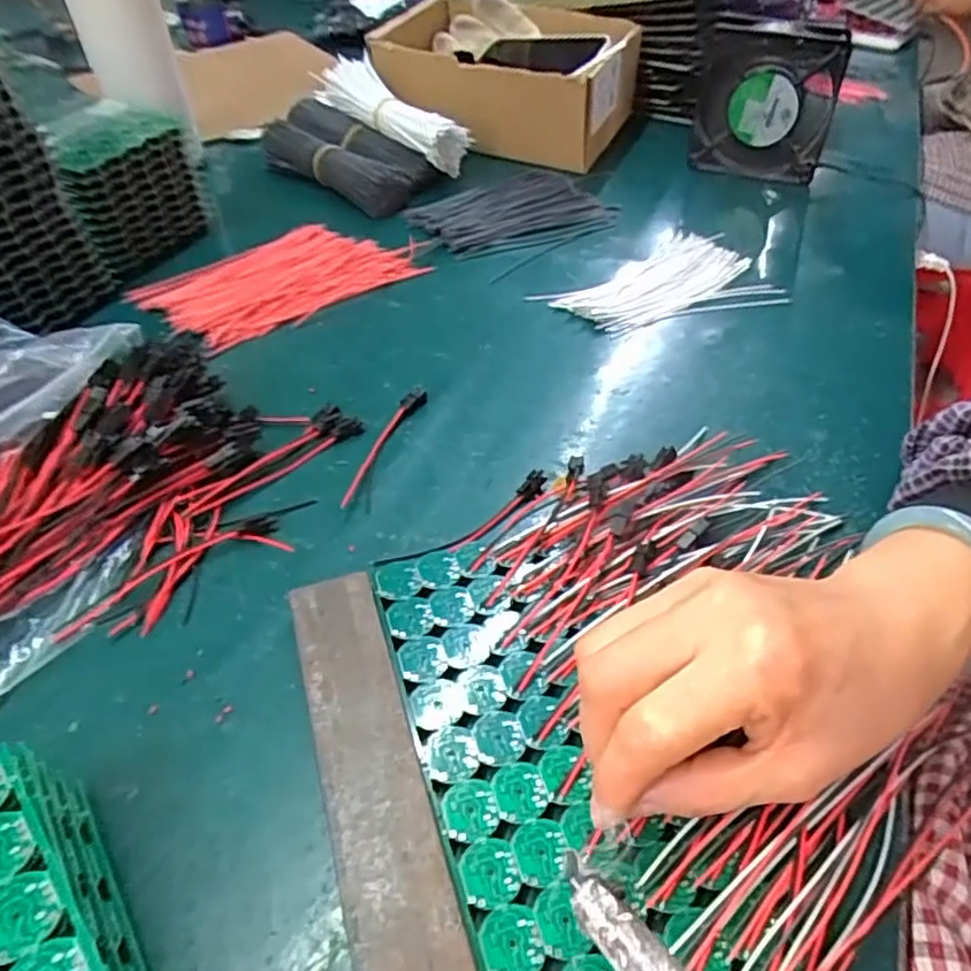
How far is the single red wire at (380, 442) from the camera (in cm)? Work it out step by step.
Edge pixels: (425, 391), (339, 507)
True size ~ 8.0 cm
Size in pixels = sqrt((425 - 339)**2 + (507 - 391)**2) = 144 px
Focal length ~ 710 px
Distance = focal length * true size / size in pixels = 710 * 8.0 / 144 = 39.4 cm
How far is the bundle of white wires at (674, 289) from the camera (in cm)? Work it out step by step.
Edge pixels: (526, 301), (752, 259)
True size ~ 16.9 cm
Size in pixels = sqrt((752 - 526)**2 + (301 - 259)**2) = 230 px
Distance = focal length * true size / size in pixels = 710 * 16.9 / 230 = 52.2 cm
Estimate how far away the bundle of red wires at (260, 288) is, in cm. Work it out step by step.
Edge pixels: (128, 299), (430, 267)
True size ~ 21.8 cm
Size in pixels = sqrt((430 - 128)**2 + (299 - 267)**2) = 304 px
Distance = focal length * true size / size in pixels = 710 * 21.8 / 304 = 50.9 cm
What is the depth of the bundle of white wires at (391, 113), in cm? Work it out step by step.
Edge pixels: (324, 69), (467, 152)
True size ~ 15.3 cm
Size in pixels = sqrt((467 - 324)**2 + (152 - 69)**2) = 165 px
Distance = focal length * true size / size in pixels = 710 * 15.3 / 165 = 65.8 cm
